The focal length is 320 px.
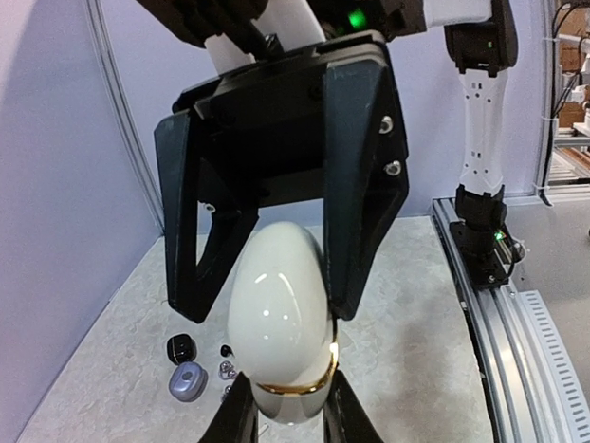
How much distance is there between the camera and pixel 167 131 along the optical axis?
0.118 meters

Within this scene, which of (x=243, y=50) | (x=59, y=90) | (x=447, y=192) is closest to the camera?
(x=243, y=50)

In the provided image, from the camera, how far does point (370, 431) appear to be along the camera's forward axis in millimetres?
63

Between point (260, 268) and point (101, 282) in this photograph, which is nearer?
point (260, 268)

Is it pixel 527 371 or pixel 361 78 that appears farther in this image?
pixel 527 371

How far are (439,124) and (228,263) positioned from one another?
0.656 meters

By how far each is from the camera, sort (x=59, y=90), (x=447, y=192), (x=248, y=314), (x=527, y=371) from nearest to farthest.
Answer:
(x=248, y=314)
(x=527, y=371)
(x=59, y=90)
(x=447, y=192)

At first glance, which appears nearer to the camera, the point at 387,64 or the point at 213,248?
the point at 387,64

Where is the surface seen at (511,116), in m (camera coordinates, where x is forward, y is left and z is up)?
(0.587, -0.487, 0.234)

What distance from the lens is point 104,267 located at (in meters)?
0.647

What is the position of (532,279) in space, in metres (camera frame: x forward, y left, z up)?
(0.455, -0.416, -0.102)

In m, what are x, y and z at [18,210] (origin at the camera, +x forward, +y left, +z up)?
(0.435, 0.499, 0.019)

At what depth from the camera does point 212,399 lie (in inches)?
15.70

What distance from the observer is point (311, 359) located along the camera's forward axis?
0.071m

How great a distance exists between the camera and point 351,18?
0.599 feet

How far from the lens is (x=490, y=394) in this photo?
327mm

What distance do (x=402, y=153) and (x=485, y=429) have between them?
0.366 m

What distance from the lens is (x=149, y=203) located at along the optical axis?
0.842 metres

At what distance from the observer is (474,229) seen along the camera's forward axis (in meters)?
0.505

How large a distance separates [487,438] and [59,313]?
72.8 centimetres

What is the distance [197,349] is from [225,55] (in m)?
0.476

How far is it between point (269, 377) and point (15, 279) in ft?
1.970

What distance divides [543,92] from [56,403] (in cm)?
115.6
